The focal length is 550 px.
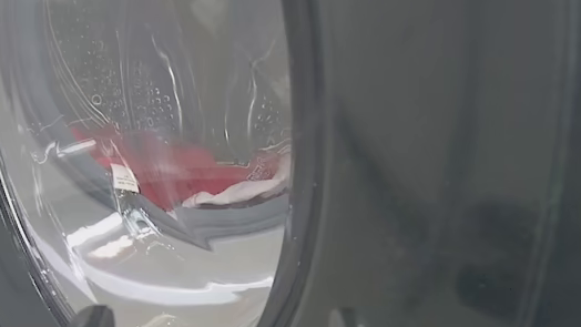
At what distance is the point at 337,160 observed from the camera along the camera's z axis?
133 millimetres

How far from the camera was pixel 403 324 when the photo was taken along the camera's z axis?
0.406 feet

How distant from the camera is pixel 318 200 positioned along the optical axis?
0.461 ft

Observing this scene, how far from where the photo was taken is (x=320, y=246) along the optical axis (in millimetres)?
144
